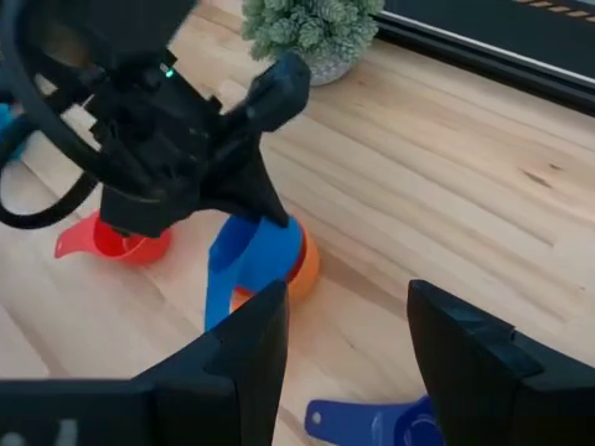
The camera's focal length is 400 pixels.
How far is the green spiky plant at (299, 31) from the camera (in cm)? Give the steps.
True size ≈ 13.8 cm
Edge pixels: (243, 31), (376, 31)
Size in pixels = 376 - 243 = 133 px
Depth = focal length * true size / size in pixels = 400 * 13.8 / 133 = 41.5 cm
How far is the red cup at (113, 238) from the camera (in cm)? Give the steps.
True size ≈ 12.2 cm
Edge pixels: (61, 233), (169, 244)
Size in pixels = sqrt((169 - 61)^2 + (244 - 233)^2) = 109 px
Depth = focal length * true size / size in pixels = 400 * 12.2 / 109 = 44.8 cm
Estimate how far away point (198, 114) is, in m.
0.247
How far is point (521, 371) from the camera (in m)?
0.061
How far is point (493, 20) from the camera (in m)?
0.433
